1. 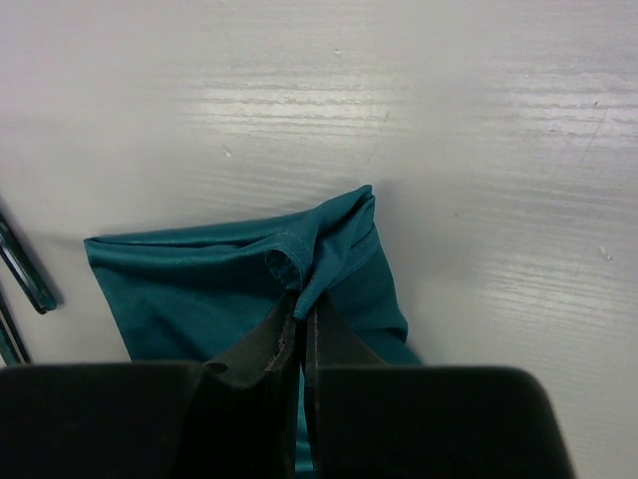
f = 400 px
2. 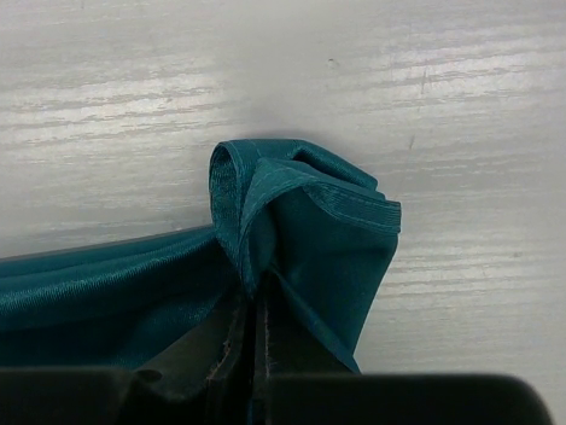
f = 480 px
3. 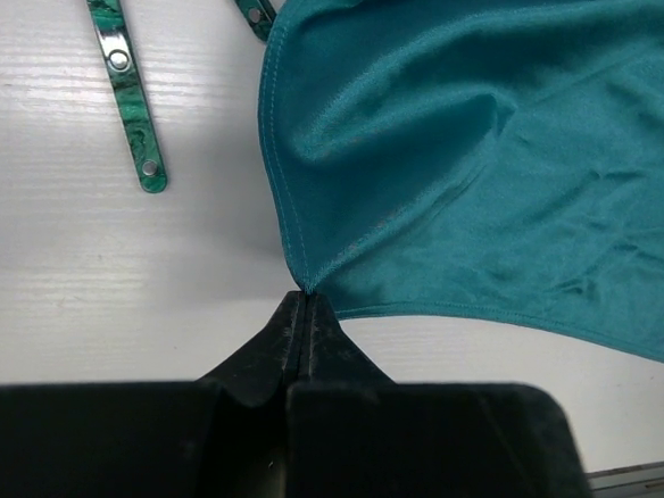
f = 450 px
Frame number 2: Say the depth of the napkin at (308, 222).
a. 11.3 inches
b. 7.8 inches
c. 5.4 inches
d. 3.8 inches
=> c
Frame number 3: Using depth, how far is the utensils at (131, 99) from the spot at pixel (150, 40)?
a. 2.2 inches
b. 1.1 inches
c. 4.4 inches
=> b
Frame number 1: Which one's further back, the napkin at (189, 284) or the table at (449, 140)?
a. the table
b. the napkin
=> b
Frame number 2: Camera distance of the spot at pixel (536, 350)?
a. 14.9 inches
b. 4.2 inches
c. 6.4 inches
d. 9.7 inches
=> c
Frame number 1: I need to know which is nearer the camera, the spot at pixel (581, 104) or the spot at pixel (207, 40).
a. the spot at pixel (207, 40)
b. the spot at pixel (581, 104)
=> b
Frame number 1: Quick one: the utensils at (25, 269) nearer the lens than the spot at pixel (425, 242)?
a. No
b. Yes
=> a
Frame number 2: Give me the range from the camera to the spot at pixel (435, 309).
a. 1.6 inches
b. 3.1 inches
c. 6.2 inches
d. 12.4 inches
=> c
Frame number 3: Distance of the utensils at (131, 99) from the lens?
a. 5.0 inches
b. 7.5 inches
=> b
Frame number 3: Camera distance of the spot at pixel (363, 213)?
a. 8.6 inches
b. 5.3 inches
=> a
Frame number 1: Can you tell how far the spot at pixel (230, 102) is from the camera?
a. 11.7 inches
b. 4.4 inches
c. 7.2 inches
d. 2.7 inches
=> c
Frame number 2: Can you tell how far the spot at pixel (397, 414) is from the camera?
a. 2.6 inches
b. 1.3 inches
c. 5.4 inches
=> b
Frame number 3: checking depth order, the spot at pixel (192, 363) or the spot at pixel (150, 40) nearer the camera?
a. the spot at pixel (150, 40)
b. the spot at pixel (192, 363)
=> a
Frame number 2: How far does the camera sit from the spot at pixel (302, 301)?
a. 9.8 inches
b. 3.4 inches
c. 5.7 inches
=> c
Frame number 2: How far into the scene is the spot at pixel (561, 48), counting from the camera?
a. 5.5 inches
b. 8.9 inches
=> a
